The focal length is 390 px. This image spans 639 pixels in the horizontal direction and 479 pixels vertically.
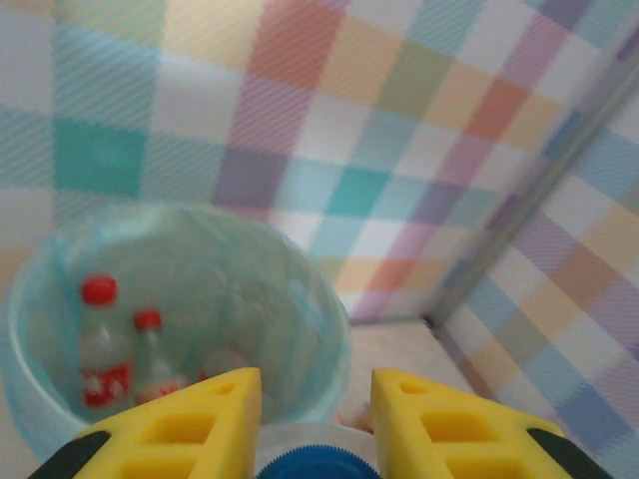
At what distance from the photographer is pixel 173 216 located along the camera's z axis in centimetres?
41.1

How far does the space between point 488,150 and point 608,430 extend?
0.510 metres

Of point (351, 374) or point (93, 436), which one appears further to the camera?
point (351, 374)

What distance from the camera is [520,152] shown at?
0.683 meters

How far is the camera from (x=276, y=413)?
16.22 inches

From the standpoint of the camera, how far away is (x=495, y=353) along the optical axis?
829mm

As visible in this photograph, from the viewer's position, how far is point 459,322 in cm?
91.3

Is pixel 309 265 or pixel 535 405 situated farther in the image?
pixel 535 405

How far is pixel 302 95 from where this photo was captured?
463 millimetres

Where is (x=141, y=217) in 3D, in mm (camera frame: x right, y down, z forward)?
(-173, -24, 391)

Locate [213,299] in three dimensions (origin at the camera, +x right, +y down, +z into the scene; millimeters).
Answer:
(-125, 73, 487)

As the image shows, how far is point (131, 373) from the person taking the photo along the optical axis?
40.4 cm

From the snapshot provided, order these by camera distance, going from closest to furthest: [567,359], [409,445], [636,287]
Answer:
[409,445] → [636,287] → [567,359]

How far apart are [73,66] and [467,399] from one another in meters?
0.428

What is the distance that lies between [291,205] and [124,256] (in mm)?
242

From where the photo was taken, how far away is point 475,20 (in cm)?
48.3

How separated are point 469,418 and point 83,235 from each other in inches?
14.00
